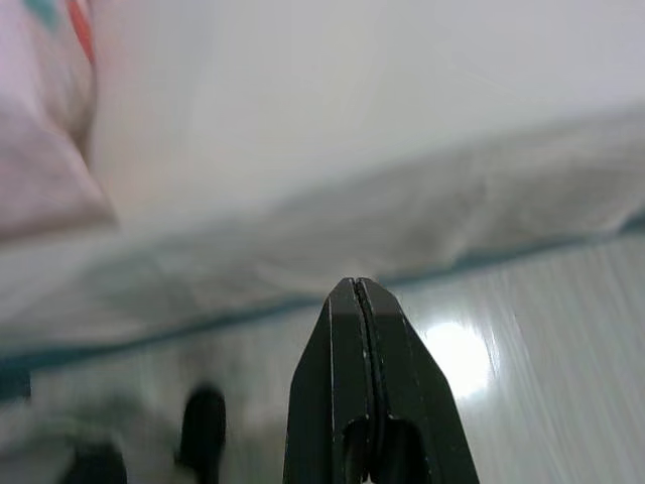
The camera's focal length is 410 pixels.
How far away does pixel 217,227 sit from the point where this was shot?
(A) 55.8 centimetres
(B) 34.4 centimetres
B
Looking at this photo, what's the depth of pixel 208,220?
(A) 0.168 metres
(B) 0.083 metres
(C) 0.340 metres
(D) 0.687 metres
C
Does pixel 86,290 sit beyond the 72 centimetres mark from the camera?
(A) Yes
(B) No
B
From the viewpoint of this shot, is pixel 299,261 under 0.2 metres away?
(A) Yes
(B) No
B
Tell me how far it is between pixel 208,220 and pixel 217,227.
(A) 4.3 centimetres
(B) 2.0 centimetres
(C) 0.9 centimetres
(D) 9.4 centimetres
C
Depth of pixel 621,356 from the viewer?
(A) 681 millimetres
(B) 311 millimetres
A
